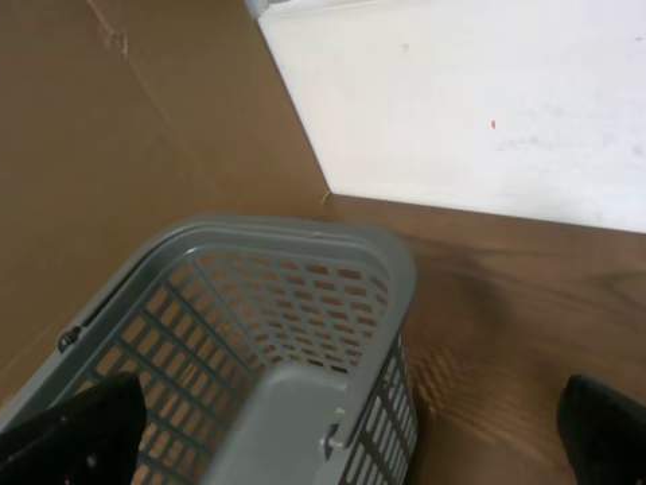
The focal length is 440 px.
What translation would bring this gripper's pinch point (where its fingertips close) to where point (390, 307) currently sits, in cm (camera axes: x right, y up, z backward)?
(4.4, -1.2, -21.0)

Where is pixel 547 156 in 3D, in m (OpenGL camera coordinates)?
(0.312, 0.119, -0.590)

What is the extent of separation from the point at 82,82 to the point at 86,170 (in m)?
0.099

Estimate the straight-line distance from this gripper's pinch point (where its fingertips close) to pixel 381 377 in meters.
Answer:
0.199

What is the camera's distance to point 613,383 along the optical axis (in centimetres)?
46.9

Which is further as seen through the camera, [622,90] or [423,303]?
[423,303]

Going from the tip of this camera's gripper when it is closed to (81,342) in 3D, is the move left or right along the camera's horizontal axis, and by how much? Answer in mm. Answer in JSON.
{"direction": "left", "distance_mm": 219}

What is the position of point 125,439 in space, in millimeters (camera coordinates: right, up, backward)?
(-40, -41, -92)

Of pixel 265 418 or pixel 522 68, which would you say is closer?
pixel 522 68

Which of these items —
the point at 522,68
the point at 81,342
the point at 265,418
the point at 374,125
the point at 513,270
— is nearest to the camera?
the point at 81,342

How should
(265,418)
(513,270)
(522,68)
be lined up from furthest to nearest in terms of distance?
1. (513,270)
2. (265,418)
3. (522,68)

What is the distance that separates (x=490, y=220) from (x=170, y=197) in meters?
0.497

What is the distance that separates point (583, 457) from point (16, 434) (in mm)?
100

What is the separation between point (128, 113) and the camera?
1.828 ft

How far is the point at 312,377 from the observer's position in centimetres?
58.2

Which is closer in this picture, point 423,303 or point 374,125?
point 423,303

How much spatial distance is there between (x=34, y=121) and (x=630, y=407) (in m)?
0.566

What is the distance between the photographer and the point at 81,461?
8.0 centimetres

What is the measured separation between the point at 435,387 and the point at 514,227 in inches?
11.67

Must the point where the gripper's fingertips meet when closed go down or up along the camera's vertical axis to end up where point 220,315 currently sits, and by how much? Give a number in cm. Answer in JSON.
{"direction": "down", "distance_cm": 5.4}

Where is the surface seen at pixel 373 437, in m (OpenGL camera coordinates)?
(0.038, -0.146, -0.324)

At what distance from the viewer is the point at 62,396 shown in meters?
0.386

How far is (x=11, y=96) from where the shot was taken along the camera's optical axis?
460mm

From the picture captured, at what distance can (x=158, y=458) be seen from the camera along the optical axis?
478 millimetres

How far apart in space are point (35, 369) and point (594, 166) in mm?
740

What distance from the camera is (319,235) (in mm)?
387

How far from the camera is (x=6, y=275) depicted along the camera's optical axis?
0.483 m
